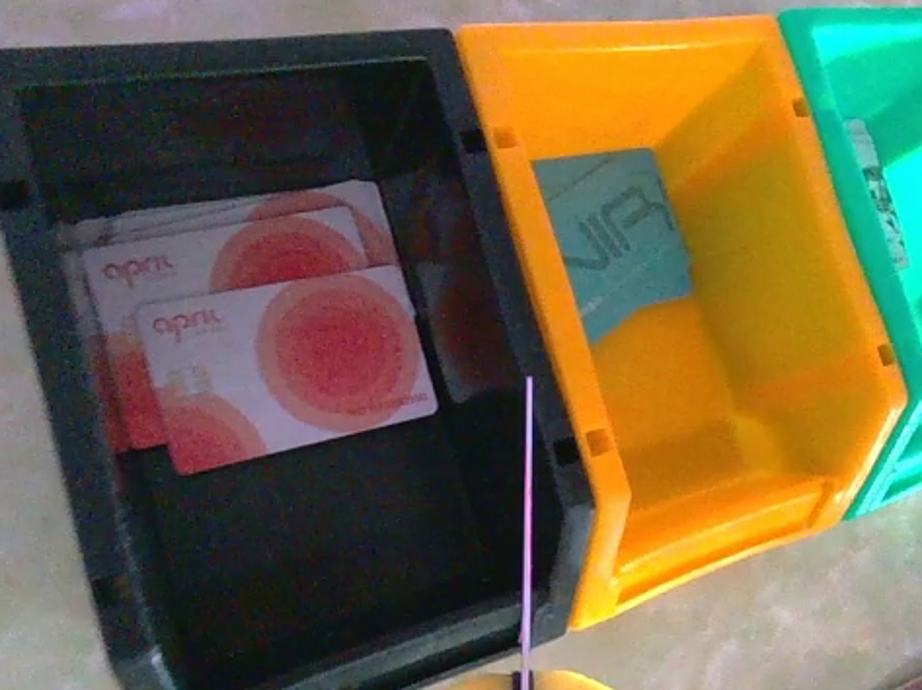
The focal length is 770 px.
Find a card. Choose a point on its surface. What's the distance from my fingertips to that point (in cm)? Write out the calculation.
Where the fingertips would meet: pixel (521, 667), depth ~ 9.5 cm
Card: pixel (307, 361), depth ~ 25.0 cm
Forward = object depth - fingertip depth = 25.0 - 9.5 = 15.5 cm
Right of the fingertips ~ -6.8 cm
Down from the fingertips ~ -5.2 cm
Straight-line distance = sqrt(forward**2 + right**2 + down**2) = sqrt(15.5**2 + (-6.8)**2 + (-5.2)**2) = 17.7 cm
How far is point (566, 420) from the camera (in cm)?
20.5
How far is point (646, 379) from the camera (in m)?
0.303
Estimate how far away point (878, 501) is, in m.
0.291
